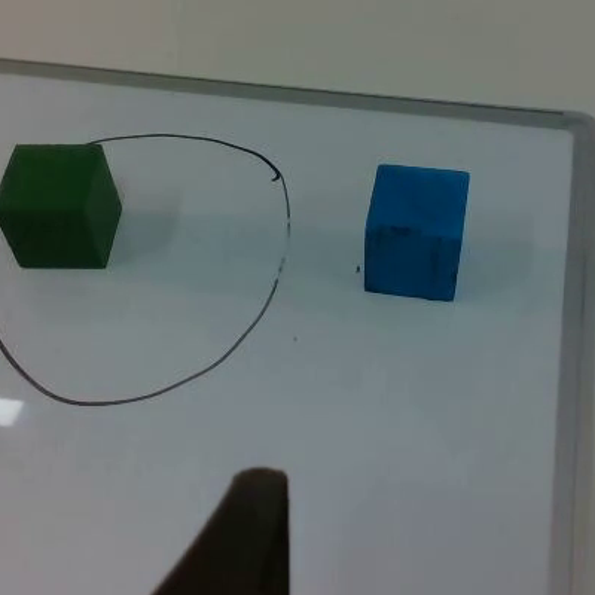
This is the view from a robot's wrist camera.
Suppose the image were accidentally flipped horizontally. Would the blue cube at (420, 203) then show up to the left or right of the green cube at (55, 208)?
Answer:
Left
Which would a vertical shutter slit moving right-to-left across the frame expose first, the green cube at (55, 208) or the blue cube at (420, 203)?
Answer:
The blue cube
Would you need to add to the whiteboard at (415, 418)'s x-coordinate to reach the centre's x?
Answer:
No
